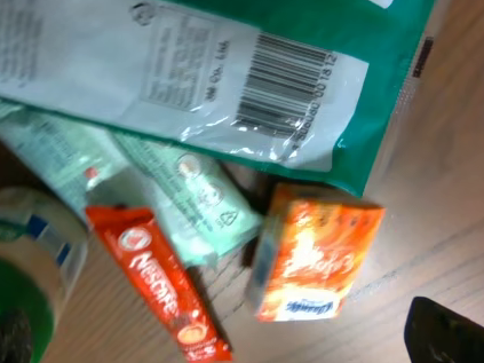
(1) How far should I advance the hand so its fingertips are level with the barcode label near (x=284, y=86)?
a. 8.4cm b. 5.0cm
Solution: a.
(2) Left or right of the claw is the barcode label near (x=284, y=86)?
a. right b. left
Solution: a.
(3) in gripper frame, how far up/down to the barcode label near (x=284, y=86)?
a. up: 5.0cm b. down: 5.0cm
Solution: a.
